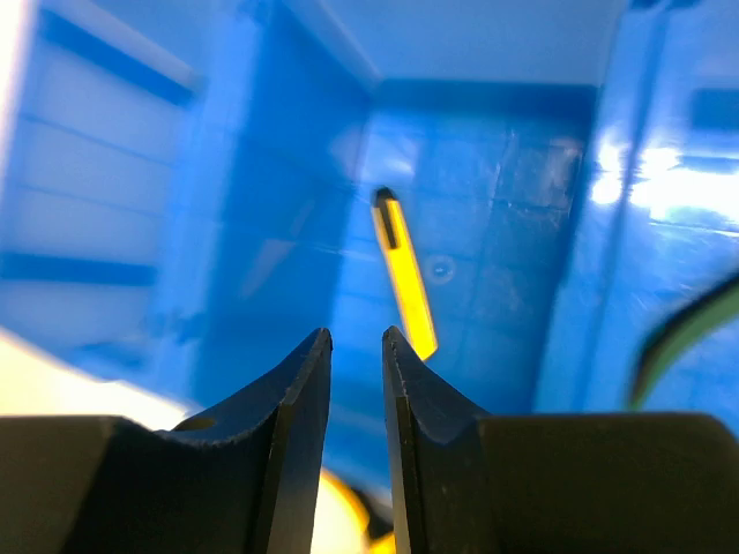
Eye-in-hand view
<question>Depth estimate for point [646, 322], please. In inches, please. Tell me briefly.</question>
<answer>Roughly 8.5 inches from the viewpoint.</answer>
<question>How far apart are point [209, 189] and point [646, 322] in real space, point to point, in inches? Tell me briefly.</question>
<answer>roughly 8.3 inches</answer>
<question>Looking at this photo, what's the depth of point [244, 522], in inches? Tell me briefly.</question>
<answer>Somewhere near 2.4 inches.</answer>
<question>Is point [178, 264] more remote from the camera than point [181, 27]?</question>
<answer>no</answer>
<question>How much distance separates the camera from point [232, 191], in inches? Tell me briefly.</question>
<answer>Somewhere near 7.6 inches.</answer>
<question>Judge whether point [209, 189] lies more than 3.2 inches away from the camera.</question>
<answer>yes</answer>
<question>What's the distance from my viewpoint to point [284, 35], in inches? Tell me briefly.</question>
<answer>Its depth is about 7.8 inches.</answer>
